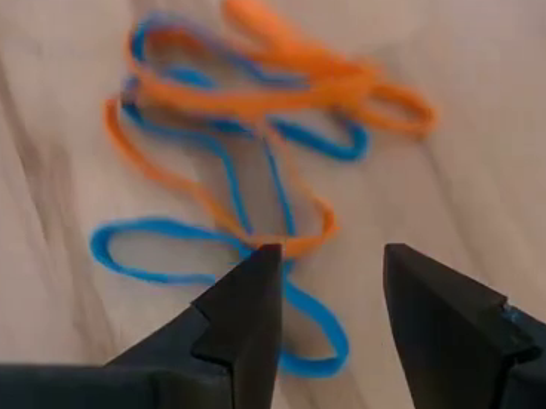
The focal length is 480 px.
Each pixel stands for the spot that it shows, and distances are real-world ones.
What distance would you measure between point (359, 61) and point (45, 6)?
0.345 feet

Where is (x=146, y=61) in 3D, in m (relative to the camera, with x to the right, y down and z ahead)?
(-0.040, -0.046, 0.154)

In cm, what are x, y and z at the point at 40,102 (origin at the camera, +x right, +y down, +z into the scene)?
(-7.2, -3.2, 15.0)

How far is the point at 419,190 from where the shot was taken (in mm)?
152

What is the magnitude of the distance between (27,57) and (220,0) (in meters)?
0.065

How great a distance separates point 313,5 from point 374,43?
0.082 feet

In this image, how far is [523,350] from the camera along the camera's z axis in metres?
0.060

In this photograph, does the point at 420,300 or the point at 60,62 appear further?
the point at 60,62

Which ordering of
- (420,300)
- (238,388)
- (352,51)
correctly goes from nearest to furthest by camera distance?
(238,388) < (420,300) < (352,51)

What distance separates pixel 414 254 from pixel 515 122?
0.297ft

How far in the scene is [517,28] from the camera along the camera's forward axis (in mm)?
167

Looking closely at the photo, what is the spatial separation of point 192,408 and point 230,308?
0.030m

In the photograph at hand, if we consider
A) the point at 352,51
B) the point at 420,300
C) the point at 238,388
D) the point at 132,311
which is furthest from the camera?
the point at 352,51

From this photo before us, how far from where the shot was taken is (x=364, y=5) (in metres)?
0.165

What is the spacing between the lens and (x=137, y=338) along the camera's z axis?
5.45 inches

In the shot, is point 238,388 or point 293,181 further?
point 293,181

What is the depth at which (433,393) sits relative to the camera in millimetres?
80

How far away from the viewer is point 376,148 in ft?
0.505

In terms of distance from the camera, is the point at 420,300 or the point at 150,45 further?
the point at 150,45

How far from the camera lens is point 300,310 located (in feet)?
0.464

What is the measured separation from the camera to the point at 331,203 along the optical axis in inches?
5.87

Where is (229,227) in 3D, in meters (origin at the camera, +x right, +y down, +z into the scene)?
(-0.013, 0.007, 0.144)
